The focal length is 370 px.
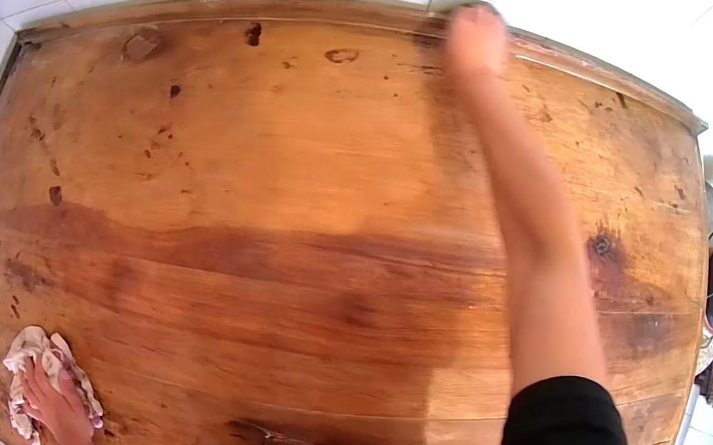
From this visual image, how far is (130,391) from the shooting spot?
389 millimetres

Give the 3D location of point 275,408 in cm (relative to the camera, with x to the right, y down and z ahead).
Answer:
(-9.3, 22.6, 40.2)

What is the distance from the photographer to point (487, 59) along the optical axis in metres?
0.41

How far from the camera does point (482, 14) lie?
1.366 feet

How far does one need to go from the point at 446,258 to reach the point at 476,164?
132 millimetres

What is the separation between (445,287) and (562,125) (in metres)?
0.31

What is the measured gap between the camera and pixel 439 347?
431 millimetres

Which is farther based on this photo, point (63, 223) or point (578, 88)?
point (578, 88)

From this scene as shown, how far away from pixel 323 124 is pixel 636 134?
1.824 ft

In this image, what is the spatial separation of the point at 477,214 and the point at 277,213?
254 millimetres

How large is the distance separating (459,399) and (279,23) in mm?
573

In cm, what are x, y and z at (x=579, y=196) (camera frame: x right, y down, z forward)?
(33.6, -3.8, 48.2)

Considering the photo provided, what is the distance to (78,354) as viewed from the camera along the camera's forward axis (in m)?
0.39

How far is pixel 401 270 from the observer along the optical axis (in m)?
0.44

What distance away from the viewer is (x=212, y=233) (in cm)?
43.2

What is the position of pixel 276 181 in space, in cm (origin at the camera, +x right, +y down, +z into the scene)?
(-9.7, -5.0, 44.6)

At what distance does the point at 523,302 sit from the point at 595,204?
31.7cm

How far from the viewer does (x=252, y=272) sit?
429 mm

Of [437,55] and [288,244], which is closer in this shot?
[288,244]

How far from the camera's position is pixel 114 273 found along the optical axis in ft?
1.35
